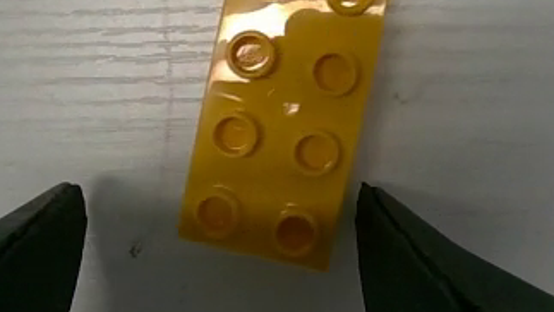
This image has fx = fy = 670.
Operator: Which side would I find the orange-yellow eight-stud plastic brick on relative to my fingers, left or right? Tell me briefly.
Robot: Right for the orange-yellow eight-stud plastic brick.
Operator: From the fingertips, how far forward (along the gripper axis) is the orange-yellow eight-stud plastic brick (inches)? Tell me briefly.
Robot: Still 0.3 inches.
